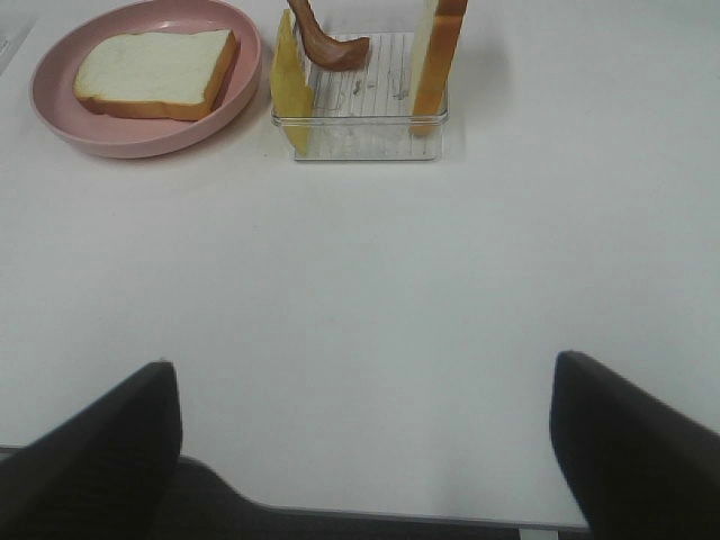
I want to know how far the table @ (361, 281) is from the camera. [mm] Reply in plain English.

The table @ (361, 281) appears at a camera distance of 384 millimetres.

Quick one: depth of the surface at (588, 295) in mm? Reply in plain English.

Looking through the camera, the surface at (588, 295) is about 365 millimetres away.

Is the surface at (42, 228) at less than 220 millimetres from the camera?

No

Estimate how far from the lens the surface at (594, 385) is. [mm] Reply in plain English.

The range from the camera to the surface at (594, 385) is 101 millimetres.

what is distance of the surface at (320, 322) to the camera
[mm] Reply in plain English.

The camera sees the surface at (320, 322) at a depth of 369 millimetres.

